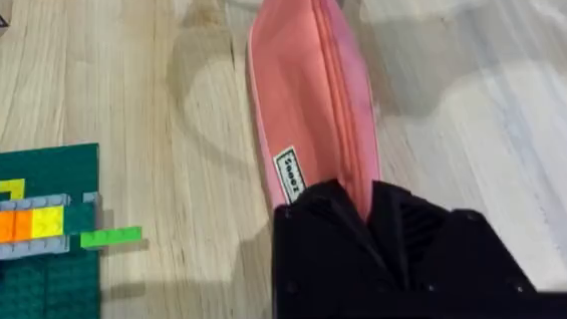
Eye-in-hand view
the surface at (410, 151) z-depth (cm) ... 31
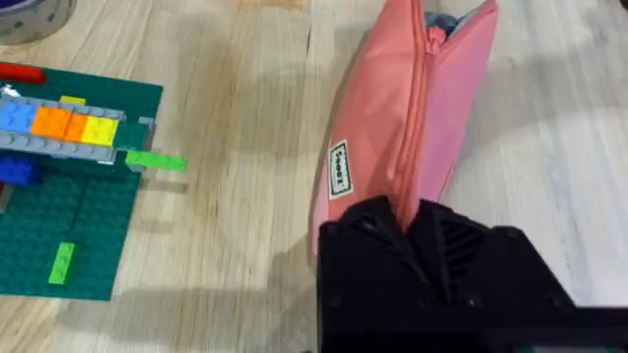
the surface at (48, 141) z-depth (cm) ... 19
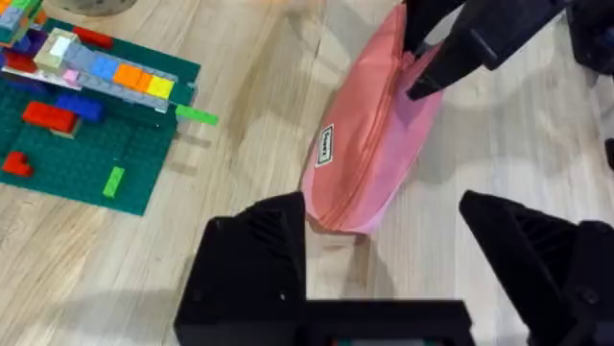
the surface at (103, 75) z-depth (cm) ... 26
